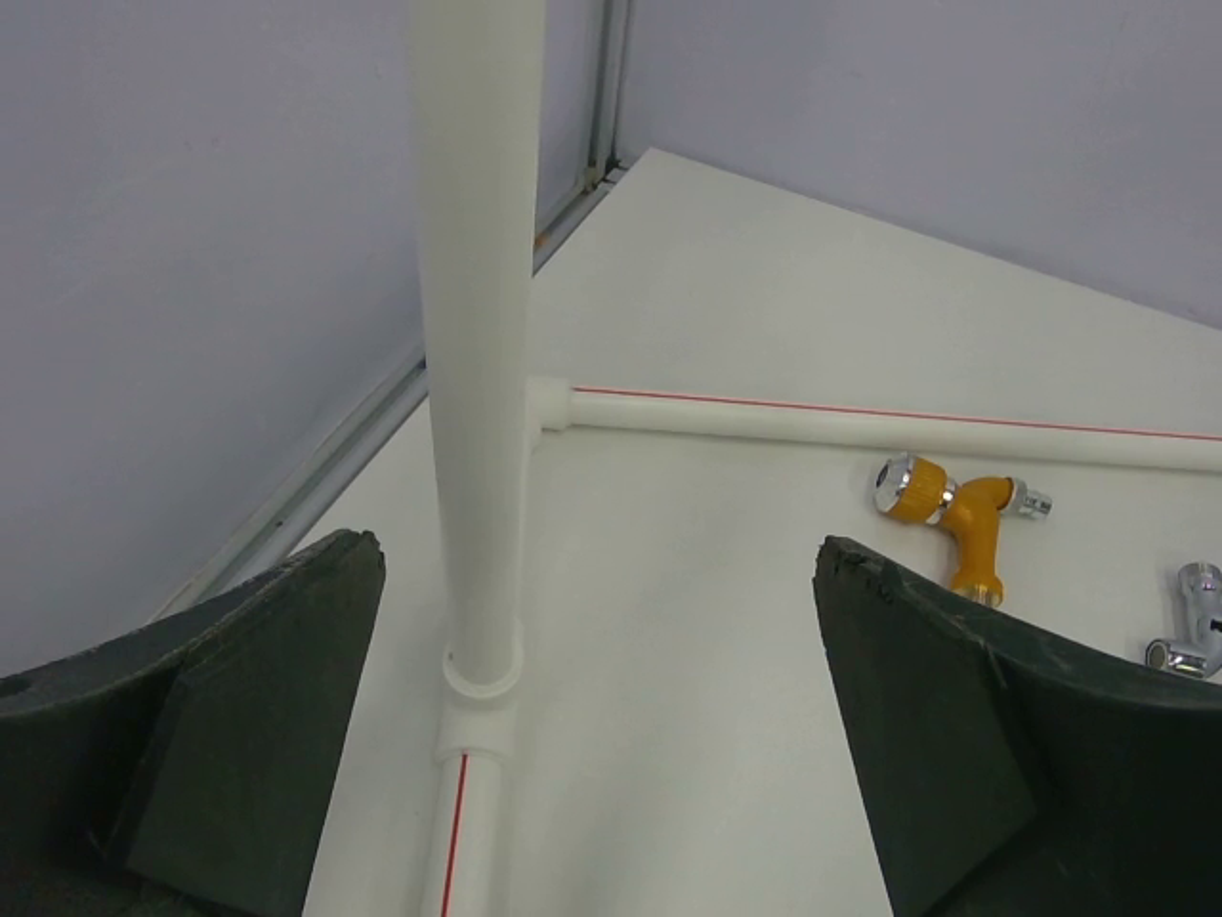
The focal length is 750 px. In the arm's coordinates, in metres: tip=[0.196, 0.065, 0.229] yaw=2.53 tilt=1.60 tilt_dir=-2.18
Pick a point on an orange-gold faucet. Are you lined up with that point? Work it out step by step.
Orange-gold faucet: at (913, 491)
Where the gripper would land if it went straight down: (546, 850)
Error right in the picture ≈ 0.198 m
Error up in the picture ≈ 0.181 m
Picture right, in the arm's axes = (cos(yaw), sin(yaw)) = (cos(2.53), sin(2.53)) = (-0.819, 0.574)
Picture up, in the arm's axes = (-sin(yaw), cos(yaw)) = (-0.574, -0.819)
Move = error right × picture right + error up × picture up = 0.198 × (-0.819, 0.574) + 0.181 × (-0.574, -0.819) = (-0.266, -0.035) m
New position = tip + move = (0.196, 0.065) + (-0.266, -0.035) = (-0.070, 0.030) m
Distance to move = √((-0.266)² + (-0.035)²) = 0.268 m
Lined up (within 0.02 m)? 0.268 ≥ 0.02, so no
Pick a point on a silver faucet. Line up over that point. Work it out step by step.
Silver faucet: at (1194, 658)
Where the gripper would land if it went straight down: (546, 850)
Error right in the picture ≈ 0.329 m
Error up in the picture ≈ 0.090 m
Picture right, in the arm's axes = (cos(yaw), sin(yaw)) = (cos(2.53), sin(2.53)) = (-0.819, 0.574)
Picture up, in the arm's axes = (-sin(yaw), cos(yaw)) = (-0.574, -0.819)
Move = error right × picture right + error up × picture up = 0.329 × (-0.819, 0.574) + 0.090 × (-0.574, -0.819) = (-0.321, 0.115) m
New position = tip + move = (0.196, 0.065) + (-0.321, 0.115) = (-0.125, 0.180) m
Distance to move = √((-0.321)² + 0.115²) = 0.341 m
Already lined up (within 0.02 m)? 0.341 ≥ 0.02, so no
